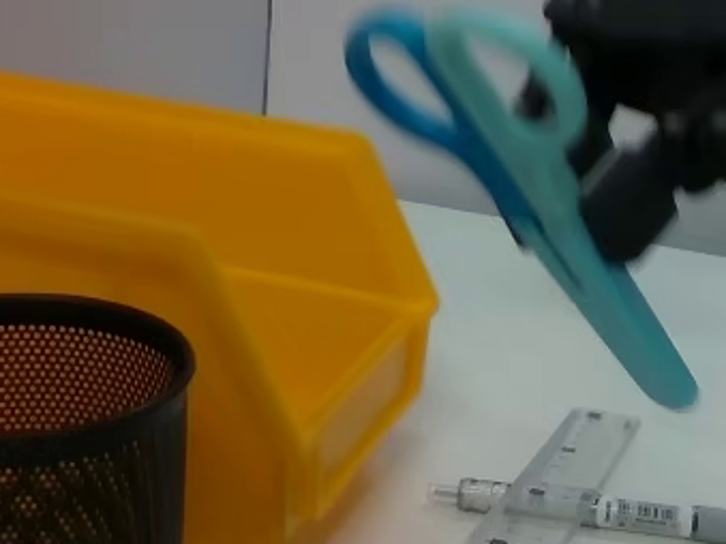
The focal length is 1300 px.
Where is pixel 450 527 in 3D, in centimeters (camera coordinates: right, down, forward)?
(3.1, 9.1, 46.0)

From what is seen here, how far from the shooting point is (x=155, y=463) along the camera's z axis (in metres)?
0.308

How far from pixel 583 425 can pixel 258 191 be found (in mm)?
168

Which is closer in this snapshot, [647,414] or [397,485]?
[397,485]

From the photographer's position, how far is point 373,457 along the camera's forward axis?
0.505 m

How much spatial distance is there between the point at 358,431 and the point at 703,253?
0.404m

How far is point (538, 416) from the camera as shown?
55.1 centimetres

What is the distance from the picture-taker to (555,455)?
0.508m

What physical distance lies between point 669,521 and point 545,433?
0.088m

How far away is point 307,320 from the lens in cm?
50.3

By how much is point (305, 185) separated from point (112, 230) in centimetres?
13.1

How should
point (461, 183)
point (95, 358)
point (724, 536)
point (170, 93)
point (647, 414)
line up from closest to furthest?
point (95, 358) → point (724, 536) → point (647, 414) → point (170, 93) → point (461, 183)

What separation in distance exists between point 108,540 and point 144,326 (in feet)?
0.211

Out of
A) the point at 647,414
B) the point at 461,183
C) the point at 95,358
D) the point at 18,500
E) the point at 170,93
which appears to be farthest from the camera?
the point at 461,183

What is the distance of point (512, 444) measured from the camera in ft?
1.723

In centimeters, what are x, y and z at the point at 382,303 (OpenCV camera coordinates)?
(0.7, 1.2, 49.1)

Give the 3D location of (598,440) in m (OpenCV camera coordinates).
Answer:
(0.096, 0.069, 0.526)

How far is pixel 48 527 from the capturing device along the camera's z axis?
11.59 inches

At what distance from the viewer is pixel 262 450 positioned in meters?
0.382

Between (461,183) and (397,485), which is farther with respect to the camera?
(461,183)

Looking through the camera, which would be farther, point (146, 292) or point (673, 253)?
point (673, 253)

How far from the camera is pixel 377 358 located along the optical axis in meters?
0.444

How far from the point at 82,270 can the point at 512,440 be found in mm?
212
